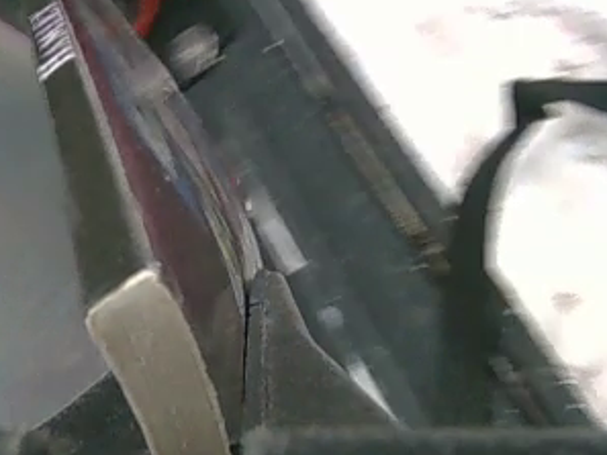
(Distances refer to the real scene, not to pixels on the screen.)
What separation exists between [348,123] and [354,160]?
20mm

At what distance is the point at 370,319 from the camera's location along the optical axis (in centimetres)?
41.6

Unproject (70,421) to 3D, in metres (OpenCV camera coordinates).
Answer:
(-0.024, 0.020, 0.081)

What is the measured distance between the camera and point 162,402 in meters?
0.082

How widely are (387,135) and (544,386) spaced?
0.139 metres

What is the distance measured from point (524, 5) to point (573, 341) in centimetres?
14.9

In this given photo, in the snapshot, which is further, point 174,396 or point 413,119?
point 413,119

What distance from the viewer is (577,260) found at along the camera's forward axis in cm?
34.7

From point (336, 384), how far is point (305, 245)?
347 mm

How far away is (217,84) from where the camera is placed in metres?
0.475

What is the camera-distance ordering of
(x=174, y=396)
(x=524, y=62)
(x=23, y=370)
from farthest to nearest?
(x=23, y=370) → (x=524, y=62) → (x=174, y=396)

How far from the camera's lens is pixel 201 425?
0.082 m

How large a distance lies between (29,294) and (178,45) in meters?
0.248

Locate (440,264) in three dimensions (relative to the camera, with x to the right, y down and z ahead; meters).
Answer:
(0.065, 0.017, 0.390)

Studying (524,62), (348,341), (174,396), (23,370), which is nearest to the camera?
(174,396)

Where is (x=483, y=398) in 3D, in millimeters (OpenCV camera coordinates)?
(83, 79, 380)

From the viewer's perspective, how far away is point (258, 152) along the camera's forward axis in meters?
0.457

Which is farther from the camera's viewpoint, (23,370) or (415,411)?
(23,370)

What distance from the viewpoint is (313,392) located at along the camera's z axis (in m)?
0.090

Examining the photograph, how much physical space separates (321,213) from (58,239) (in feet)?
0.809

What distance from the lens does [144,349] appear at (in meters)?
0.081

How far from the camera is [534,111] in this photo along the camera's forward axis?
1.069 ft
